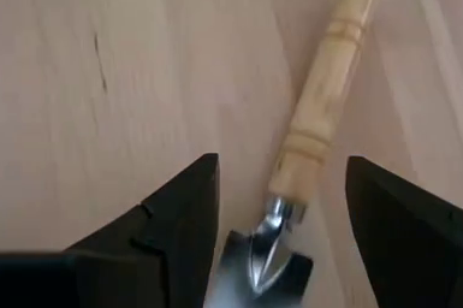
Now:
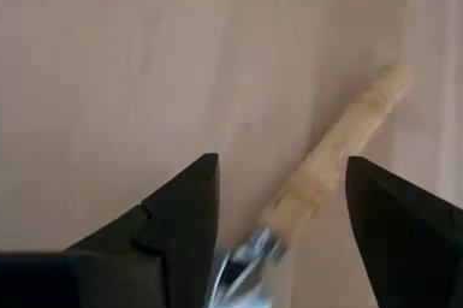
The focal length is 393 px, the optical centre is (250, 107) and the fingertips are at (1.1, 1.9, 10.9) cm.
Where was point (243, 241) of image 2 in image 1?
[260, 219]
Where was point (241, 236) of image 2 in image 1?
[257, 214]
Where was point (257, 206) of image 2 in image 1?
[265, 176]
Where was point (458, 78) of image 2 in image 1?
out of view
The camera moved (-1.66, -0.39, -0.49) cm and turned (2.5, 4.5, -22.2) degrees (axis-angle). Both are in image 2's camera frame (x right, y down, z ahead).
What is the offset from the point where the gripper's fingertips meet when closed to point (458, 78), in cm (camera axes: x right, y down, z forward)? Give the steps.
Same point in image 1: out of view, so can't triangulate
Depth by eye: about 21.9 cm
Right of the camera: about 11.8 cm
Down from the camera: about -1.6 cm
Offset = (right, down, depth) - fingertips = (11.8, -1.6, 21.9) - (1.1, 1.9, 10.9) = (10.7, -3.5, 11.0) cm
Between the fingers? no
